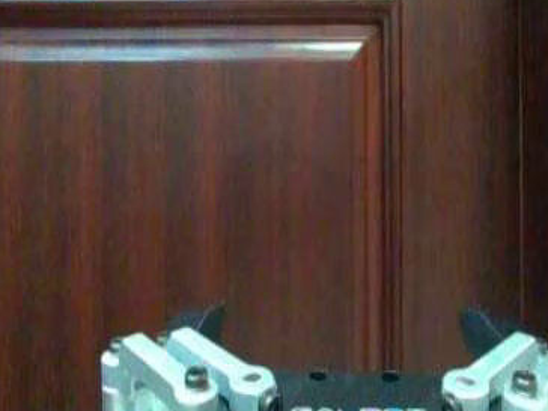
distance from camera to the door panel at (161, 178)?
Roughly 48.1 cm
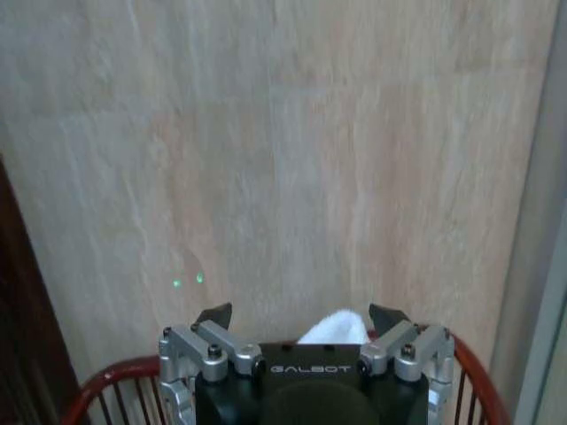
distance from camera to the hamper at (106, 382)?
Roughly 30.8 cm
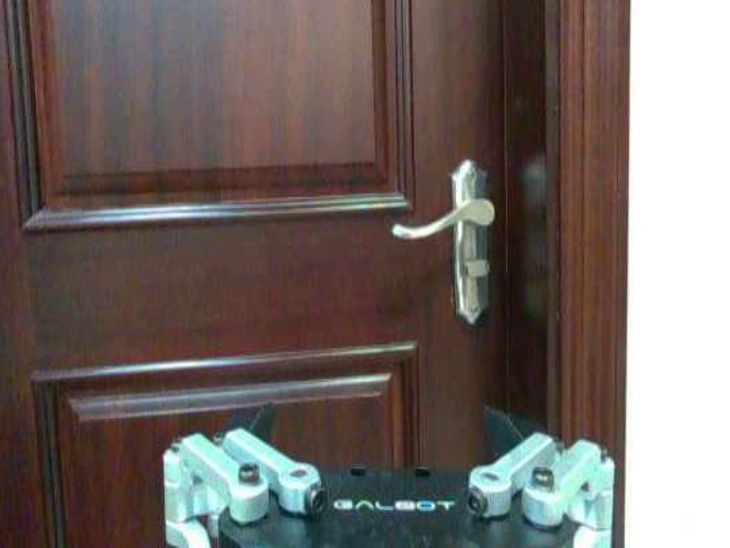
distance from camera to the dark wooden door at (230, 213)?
Roughly 52.1 cm
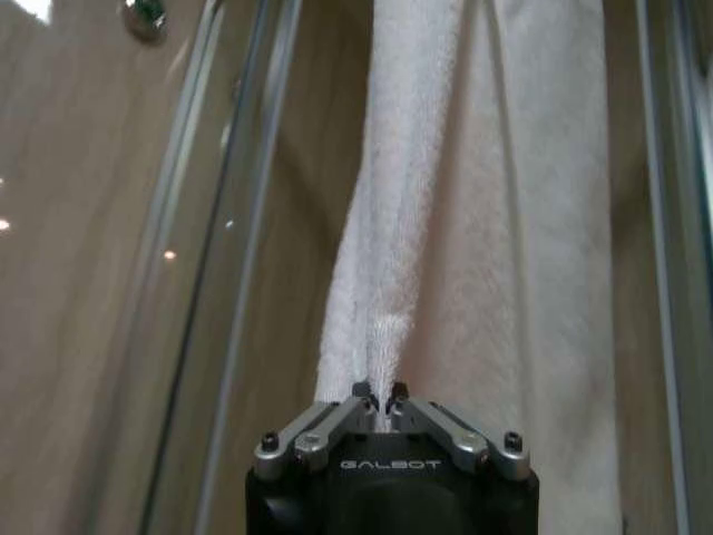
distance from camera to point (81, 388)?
Roughly 51.1 cm
